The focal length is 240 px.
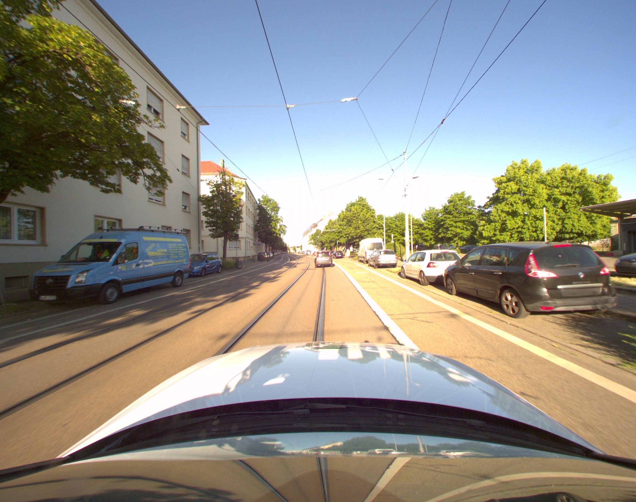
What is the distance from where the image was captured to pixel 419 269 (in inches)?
410

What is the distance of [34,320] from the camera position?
21.6 ft

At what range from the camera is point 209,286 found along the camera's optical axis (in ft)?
38.3

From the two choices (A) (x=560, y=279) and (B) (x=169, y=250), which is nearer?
(A) (x=560, y=279)

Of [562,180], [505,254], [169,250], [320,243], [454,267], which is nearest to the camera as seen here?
[505,254]

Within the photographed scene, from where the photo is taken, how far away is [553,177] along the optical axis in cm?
3309

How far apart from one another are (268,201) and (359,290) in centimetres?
4857

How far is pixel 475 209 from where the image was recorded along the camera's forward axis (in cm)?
4547

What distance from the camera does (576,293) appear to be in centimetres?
461

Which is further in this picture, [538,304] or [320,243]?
[320,243]

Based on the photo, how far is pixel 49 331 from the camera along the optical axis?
5.32 m

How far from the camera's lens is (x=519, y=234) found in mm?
34235

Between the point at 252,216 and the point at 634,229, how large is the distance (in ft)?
183

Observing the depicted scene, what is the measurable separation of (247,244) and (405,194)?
31.5 m

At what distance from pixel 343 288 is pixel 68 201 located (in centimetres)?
1354

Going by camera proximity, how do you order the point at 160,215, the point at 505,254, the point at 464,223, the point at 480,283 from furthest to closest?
the point at 464,223, the point at 160,215, the point at 480,283, the point at 505,254

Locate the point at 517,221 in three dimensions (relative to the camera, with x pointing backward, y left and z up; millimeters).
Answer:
(-33544, -27801, 4063)

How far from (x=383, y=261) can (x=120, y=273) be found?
15296 millimetres

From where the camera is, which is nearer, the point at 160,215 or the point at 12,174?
the point at 12,174

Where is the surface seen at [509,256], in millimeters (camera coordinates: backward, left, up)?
(-5446, -4326, -115)

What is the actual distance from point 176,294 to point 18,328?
4.21m

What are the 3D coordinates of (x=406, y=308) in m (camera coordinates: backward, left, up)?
(-6.30, -2.28, -1.46)

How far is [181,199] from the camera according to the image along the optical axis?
21.0 meters
